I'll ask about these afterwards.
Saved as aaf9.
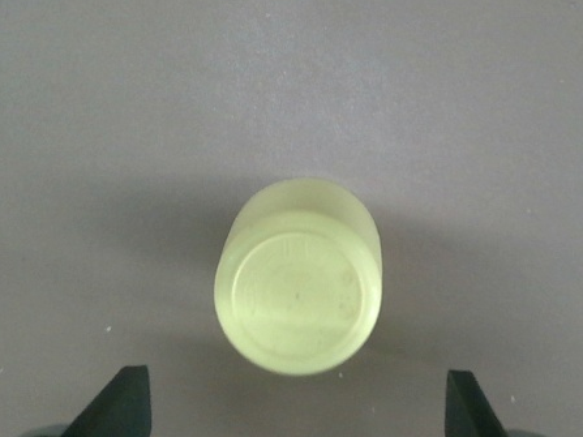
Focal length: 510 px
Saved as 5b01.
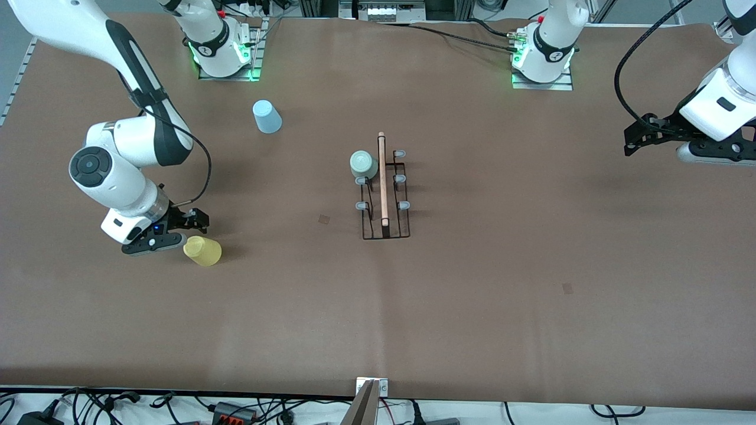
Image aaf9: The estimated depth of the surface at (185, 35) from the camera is 243 millimeters.
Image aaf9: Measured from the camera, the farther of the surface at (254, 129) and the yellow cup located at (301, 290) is the surface at (254, 129).
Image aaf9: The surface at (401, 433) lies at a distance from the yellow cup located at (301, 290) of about 135 millimeters.
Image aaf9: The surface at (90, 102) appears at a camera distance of 250 millimeters.
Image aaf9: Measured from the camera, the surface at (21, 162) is 255 millimeters away.
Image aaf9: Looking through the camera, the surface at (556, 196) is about 240 millimeters away.
